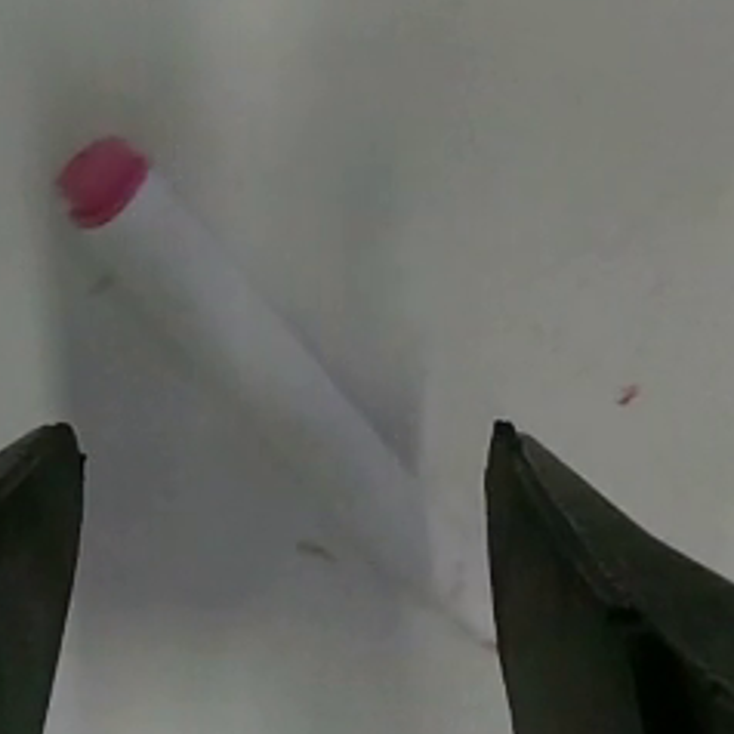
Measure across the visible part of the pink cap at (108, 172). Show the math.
Real span ~ 1.2 cm
Edges: (69, 212), (132, 149)
Span in the image = sqrt((132 - 69)**2 + (212 - 149)**2) = 89 px
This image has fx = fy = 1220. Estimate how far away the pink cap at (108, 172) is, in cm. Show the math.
Depth = focal length * real span / span in the image = 1220 * 1.2 / 89 = 16.4 cm
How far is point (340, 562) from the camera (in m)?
0.20
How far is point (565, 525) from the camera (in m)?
0.11
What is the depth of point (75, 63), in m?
0.16
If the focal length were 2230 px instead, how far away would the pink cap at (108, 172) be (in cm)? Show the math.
Depth = focal length * real span / span in the image = 2230 * 1.2 / 89 = 30.1 cm
